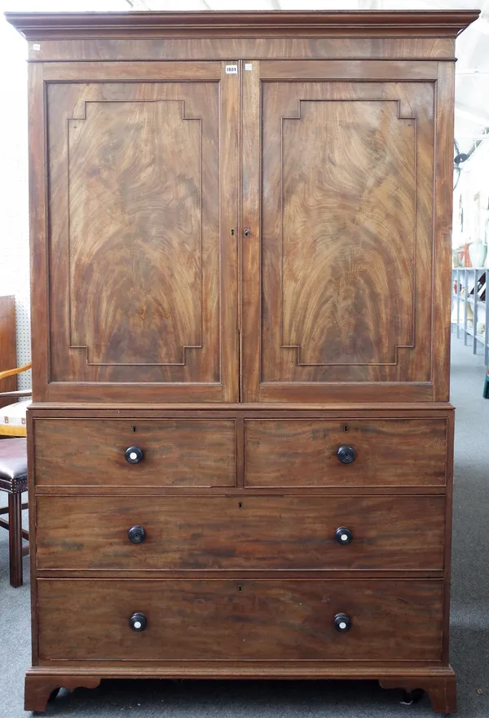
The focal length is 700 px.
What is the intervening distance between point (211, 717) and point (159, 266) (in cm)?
136

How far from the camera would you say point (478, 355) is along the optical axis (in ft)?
33.3

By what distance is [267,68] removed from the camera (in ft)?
6.54

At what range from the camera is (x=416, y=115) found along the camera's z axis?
2014 mm

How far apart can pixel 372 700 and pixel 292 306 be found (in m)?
1.26

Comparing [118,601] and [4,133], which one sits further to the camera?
[4,133]

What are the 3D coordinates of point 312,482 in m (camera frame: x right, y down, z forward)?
(0.20, 0.37, 2.10)

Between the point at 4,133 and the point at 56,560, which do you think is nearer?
the point at 56,560

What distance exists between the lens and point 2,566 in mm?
3199

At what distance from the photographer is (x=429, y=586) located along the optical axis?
212 centimetres

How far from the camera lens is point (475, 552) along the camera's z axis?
3.33 meters

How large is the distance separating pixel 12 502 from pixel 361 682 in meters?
1.60

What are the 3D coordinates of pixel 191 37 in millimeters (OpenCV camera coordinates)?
(-149, -913, 1985)

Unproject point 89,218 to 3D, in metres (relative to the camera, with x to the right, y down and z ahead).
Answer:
(-0.46, -0.41, 2.06)

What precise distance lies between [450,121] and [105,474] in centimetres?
145

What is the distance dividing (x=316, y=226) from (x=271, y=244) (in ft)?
0.47

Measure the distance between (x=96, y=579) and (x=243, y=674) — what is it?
1.74ft

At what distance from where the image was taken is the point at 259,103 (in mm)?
2004

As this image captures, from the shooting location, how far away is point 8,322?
180 inches

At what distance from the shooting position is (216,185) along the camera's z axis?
80.3 inches
